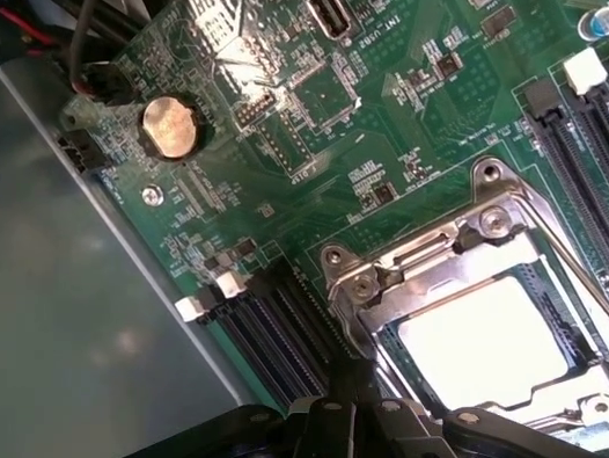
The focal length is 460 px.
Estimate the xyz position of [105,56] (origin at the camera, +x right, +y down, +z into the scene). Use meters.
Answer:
(-0.067, -0.058, 0.155)

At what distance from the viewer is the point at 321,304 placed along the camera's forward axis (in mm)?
162

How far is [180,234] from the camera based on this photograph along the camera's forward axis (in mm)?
170

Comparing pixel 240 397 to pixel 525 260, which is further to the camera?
pixel 240 397

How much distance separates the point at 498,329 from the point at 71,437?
12.7cm

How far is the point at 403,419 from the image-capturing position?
3.95 inches

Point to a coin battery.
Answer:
[168, 125]

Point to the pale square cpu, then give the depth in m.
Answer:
(485, 336), 0.140 m

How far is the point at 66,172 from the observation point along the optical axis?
0.17 metres

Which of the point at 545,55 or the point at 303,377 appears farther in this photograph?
the point at 303,377

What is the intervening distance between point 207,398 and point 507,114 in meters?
0.14

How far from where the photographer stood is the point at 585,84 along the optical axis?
103mm

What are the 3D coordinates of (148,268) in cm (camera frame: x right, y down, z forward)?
(-5.9, 1.5, 17.3)

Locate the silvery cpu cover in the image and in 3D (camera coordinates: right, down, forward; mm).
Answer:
[428, 264], at (38, 11, 140)

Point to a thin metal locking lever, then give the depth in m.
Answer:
(577, 266), 0.115 m

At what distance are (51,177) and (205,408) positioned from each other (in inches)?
3.85

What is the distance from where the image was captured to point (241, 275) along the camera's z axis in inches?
5.97

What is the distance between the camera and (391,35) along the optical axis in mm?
128

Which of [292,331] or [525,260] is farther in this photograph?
[292,331]

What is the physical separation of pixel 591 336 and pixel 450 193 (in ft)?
0.20

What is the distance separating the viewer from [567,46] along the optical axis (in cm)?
11.7
